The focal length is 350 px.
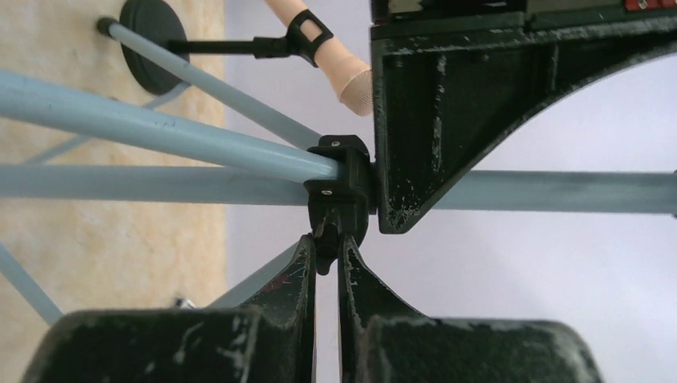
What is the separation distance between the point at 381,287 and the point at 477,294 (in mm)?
601

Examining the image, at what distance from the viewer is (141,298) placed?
40.4cm

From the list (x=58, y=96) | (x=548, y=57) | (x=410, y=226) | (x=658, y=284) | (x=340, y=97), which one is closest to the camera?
(x=58, y=96)

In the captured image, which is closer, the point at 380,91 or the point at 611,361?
the point at 380,91

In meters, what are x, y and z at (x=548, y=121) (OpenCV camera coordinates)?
(0.358, -0.123, 0.583)

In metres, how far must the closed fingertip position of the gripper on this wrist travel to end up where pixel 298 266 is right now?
0.05

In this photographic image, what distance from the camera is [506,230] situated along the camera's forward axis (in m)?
0.61

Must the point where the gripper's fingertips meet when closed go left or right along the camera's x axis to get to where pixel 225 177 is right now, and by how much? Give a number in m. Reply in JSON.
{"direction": "left", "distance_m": 0.046}

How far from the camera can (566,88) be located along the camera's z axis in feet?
0.38

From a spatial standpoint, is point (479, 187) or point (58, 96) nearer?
point (58, 96)

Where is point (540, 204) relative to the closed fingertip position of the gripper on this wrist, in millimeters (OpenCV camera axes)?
(93, -16, 2)

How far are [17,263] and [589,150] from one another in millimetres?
757

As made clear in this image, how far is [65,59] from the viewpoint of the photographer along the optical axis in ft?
0.97

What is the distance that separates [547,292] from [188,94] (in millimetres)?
679

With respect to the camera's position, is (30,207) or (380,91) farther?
(30,207)

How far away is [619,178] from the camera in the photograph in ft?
0.48

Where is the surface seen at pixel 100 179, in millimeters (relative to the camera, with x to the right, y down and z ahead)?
(-104, -6, 149)

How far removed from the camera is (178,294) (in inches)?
18.94

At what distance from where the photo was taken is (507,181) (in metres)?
0.15

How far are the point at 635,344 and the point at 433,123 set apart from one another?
746 millimetres

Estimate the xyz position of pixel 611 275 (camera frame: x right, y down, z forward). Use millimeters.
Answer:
(480, 144, 601)

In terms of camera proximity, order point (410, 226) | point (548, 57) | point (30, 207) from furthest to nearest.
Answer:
point (30, 207) → point (410, 226) → point (548, 57)

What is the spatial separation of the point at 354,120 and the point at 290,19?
265 mm

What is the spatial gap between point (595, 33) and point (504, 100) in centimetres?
3.2

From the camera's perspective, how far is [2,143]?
250mm

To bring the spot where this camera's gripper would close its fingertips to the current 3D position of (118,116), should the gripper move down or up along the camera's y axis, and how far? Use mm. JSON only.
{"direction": "up", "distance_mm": 43}

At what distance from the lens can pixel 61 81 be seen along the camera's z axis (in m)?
0.29
